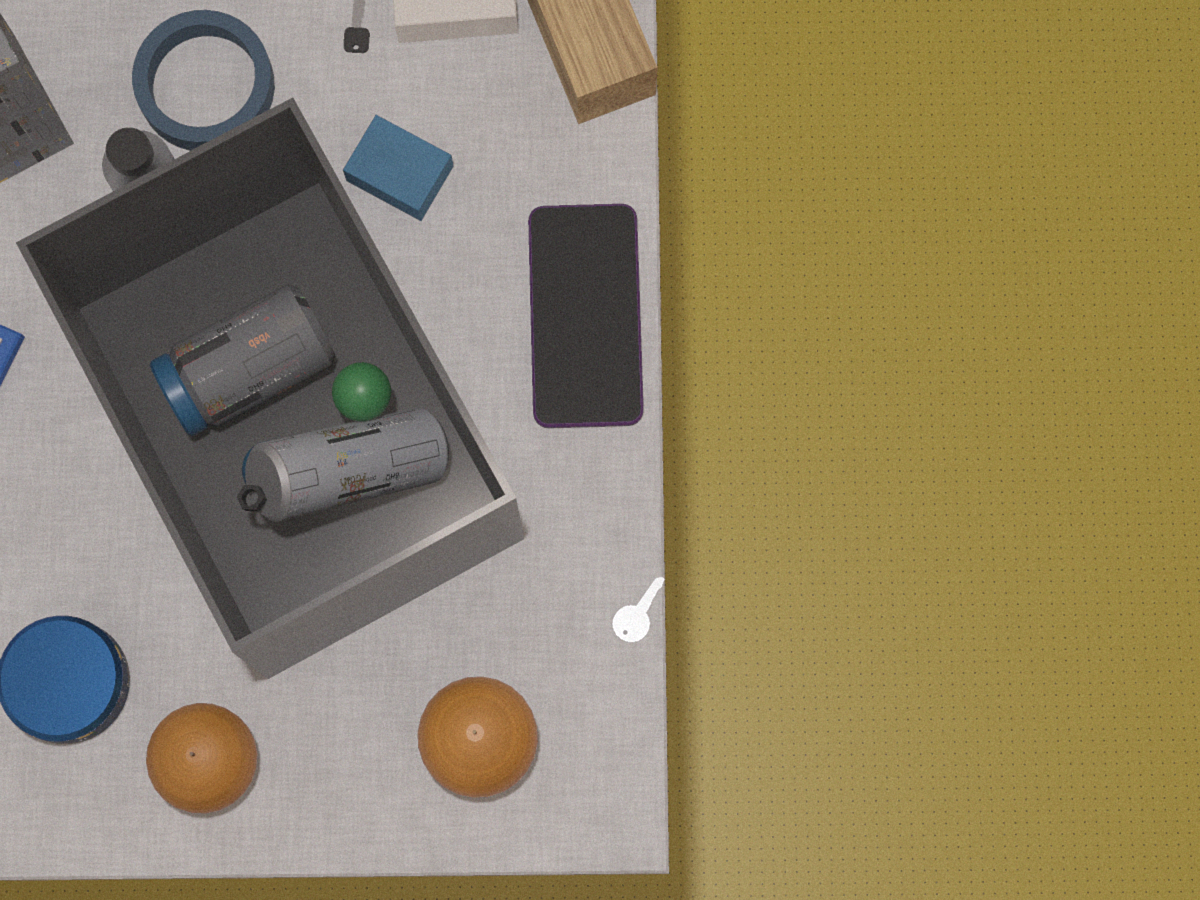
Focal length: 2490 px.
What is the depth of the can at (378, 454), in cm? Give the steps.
Actual size ≈ 13.6 cm
Endpoints: (258, 484), (446, 438)
Apparent size = √((446 - 258)² + (484 - 438)²) = 194 px
Depth = focal length × actual size / apparent size = 2490 × 13.6 / 194 = 174.6 cm
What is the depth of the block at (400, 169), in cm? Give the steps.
Actual size ≈ 6.6 cm
Endpoints: (357, 145), (439, 190)
Apparent size = √((439 - 357)² + (190 - 145)²) = 94 px
Depth = focal length × actual size / apparent size = 2490 × 6.6 / 94 = 174.8 cm
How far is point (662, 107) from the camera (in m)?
2.63
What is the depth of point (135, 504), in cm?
172.6
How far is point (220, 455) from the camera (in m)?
1.73
